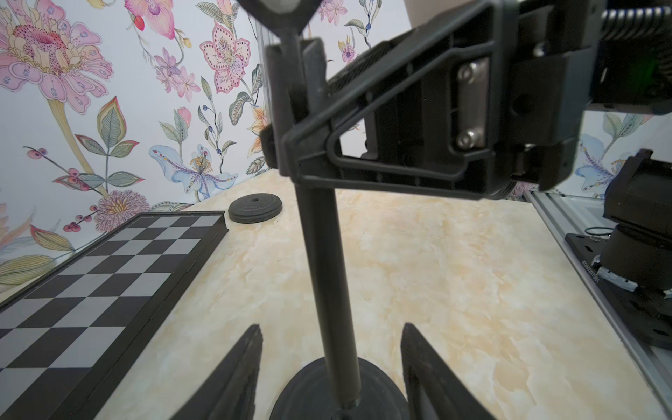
sideways offset of the chessboard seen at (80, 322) from fingertips ... 24.0 centimeters left
the round black ribbed base disc seen at (255, 207) L-R distance from jaws ... 15.7 centimeters left
remaining TCP advance to the round black ribbed base disc seen at (255, 207) ... 36.5 centimeters
viewer distance to the chessboard ... 22.4 centimeters
